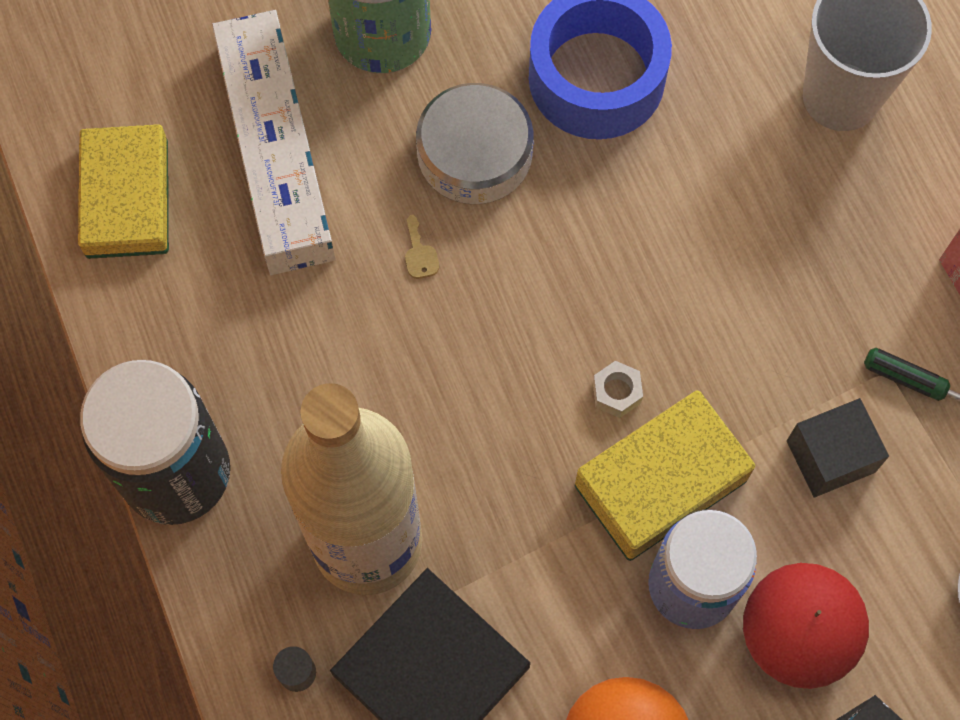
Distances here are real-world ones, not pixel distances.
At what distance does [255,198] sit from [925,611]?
54.4cm

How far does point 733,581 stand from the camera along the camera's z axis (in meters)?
1.055

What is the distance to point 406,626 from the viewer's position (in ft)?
3.674

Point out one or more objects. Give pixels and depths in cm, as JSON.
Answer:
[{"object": "block", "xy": [837, 447], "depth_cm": 114.2}, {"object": "screwdriver", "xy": [909, 375], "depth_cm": 118.7}]

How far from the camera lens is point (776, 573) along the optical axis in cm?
110.3

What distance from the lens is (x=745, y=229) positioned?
4.073 feet

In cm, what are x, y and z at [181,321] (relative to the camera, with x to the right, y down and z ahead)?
(-21.4, -2.8, 121.9)

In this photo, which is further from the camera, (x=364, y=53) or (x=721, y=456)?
(x=364, y=53)

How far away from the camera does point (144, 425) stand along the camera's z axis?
1.049 m

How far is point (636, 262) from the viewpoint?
123.3 cm

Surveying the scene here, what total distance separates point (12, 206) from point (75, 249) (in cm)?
103.4

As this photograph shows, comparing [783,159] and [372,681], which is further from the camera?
[783,159]

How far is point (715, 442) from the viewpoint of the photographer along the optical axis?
1147 millimetres

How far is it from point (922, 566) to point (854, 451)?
9.6cm

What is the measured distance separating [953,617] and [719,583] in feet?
0.650

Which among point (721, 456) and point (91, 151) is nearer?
point (721, 456)

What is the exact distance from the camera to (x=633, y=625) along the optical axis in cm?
114.7

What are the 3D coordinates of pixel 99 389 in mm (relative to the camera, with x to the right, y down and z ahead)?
(-236, 18, 1057)
